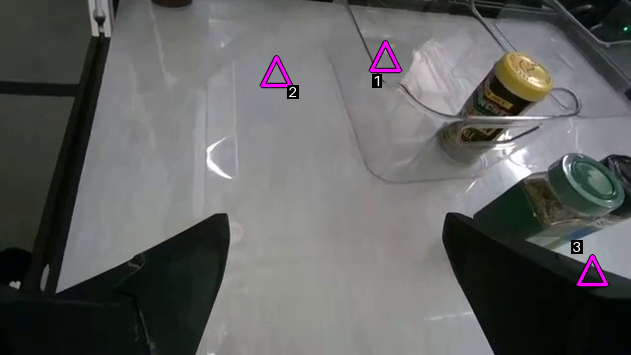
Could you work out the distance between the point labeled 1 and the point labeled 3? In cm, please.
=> 40.9 cm
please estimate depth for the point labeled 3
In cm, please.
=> 6.7 cm
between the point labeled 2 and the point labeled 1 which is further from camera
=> The point labeled 1
